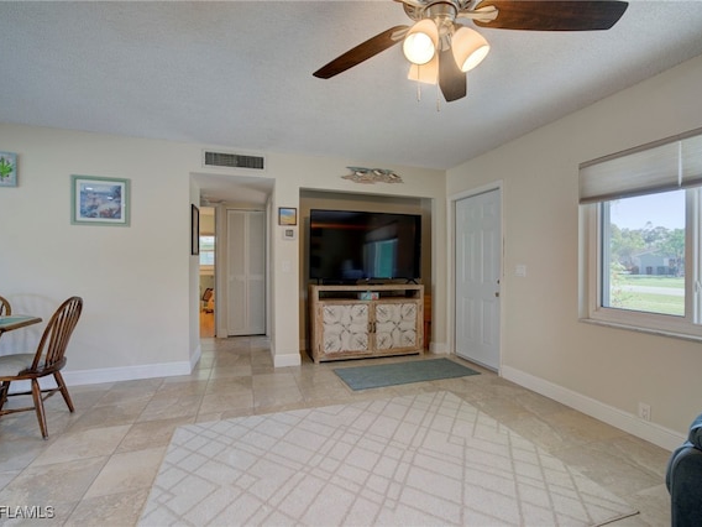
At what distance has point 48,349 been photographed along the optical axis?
2364 mm

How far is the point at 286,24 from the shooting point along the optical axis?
1691mm

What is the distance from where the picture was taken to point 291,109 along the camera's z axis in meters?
2.63

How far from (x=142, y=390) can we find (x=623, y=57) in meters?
4.32

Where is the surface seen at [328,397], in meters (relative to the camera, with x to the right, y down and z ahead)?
(-0.19, 1.15, 2.85)

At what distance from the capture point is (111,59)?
2026 millimetres

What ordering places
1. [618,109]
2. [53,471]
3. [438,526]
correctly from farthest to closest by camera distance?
[618,109] > [53,471] > [438,526]

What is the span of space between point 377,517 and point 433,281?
125 inches

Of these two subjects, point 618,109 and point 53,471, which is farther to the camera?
point 618,109

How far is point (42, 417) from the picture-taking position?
2197mm

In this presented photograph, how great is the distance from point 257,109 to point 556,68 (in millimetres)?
2103

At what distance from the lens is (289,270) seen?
378 centimetres

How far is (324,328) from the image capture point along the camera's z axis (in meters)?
3.86

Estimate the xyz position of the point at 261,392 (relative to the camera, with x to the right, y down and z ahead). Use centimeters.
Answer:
(-79, 115, 297)

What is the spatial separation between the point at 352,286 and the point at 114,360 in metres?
2.53

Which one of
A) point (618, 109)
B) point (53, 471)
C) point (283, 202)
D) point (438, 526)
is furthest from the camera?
point (283, 202)

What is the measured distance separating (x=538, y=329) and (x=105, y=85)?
387cm

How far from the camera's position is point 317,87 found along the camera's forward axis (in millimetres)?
2280

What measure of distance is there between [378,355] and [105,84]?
354 cm

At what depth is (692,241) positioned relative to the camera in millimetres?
1919

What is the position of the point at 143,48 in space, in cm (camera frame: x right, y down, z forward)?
(-116, -120, 191)

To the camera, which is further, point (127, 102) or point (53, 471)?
point (127, 102)

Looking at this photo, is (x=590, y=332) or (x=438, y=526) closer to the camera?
(x=438, y=526)
